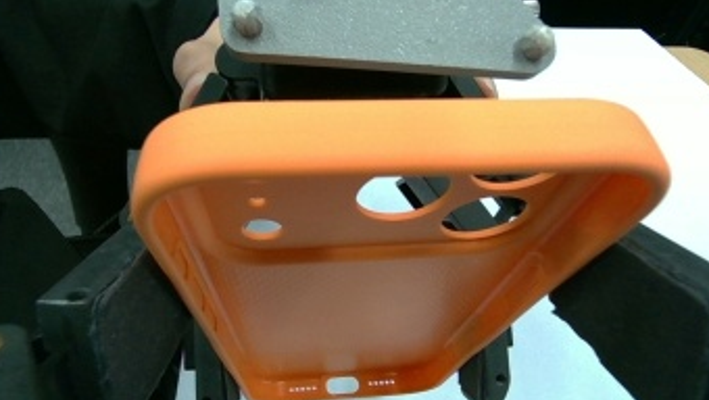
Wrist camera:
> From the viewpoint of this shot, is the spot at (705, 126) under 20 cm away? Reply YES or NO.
NO
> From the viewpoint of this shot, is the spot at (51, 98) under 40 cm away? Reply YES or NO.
YES
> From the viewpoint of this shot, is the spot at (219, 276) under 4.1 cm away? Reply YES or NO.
NO
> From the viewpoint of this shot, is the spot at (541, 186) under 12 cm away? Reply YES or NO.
YES
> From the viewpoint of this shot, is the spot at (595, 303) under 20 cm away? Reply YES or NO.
YES
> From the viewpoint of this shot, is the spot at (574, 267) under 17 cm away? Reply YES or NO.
YES
